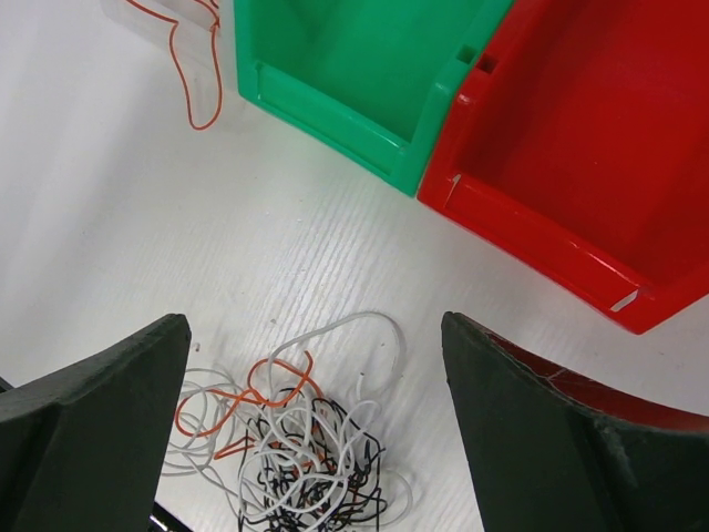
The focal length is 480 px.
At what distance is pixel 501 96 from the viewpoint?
9.05 inches

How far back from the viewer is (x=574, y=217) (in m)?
0.257

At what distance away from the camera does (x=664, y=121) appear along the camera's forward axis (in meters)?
0.248

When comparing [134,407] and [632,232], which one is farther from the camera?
[632,232]

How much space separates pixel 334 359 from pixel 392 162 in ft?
0.395

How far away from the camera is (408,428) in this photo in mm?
274

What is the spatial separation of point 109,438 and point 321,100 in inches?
7.82

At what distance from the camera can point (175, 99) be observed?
319mm

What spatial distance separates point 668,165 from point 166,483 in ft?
1.144

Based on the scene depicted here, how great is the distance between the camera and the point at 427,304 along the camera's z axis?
0.274 meters

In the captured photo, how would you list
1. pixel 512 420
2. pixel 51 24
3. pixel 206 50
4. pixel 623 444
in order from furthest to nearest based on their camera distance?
1. pixel 51 24
2. pixel 206 50
3. pixel 512 420
4. pixel 623 444

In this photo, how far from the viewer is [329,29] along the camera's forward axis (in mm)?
289

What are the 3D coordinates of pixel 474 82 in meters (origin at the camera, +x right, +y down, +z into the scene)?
(0.047, -0.073, 0.194)

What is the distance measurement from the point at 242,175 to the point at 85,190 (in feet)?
0.420

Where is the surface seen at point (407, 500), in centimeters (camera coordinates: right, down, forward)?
(2.9, 13.3, 27.3)

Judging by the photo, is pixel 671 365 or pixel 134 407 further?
pixel 671 365

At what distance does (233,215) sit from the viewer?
30.6 cm

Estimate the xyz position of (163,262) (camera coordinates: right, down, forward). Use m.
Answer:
(-0.131, -0.003, 0.317)

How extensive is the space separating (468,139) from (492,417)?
0.137m

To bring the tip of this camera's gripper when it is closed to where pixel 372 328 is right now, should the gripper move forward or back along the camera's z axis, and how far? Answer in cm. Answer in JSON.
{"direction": "forward", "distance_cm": 13.2}

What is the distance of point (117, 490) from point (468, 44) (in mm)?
194

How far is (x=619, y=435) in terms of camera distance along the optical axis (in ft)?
0.212

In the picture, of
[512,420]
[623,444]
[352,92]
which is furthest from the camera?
[352,92]

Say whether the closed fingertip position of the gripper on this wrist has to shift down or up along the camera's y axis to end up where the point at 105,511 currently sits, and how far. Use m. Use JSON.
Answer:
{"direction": "down", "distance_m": 0.030}

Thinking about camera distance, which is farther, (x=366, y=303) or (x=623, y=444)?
(x=366, y=303)

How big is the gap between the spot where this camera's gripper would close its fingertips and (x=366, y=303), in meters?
0.135

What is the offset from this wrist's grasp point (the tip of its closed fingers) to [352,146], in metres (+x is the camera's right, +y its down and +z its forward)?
(0.012, -0.079, 0.102)
